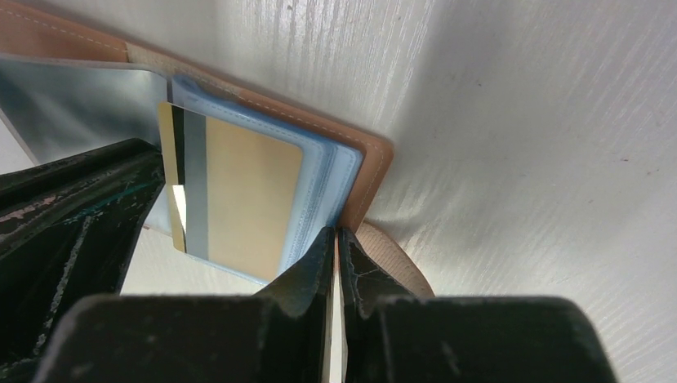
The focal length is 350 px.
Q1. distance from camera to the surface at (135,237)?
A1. 14.3 cm

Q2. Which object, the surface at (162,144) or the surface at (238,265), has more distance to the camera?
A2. the surface at (238,265)

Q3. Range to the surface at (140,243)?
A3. 21.1 cm

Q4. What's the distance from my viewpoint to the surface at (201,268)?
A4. 21.1 cm

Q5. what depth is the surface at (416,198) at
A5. 13.8 cm

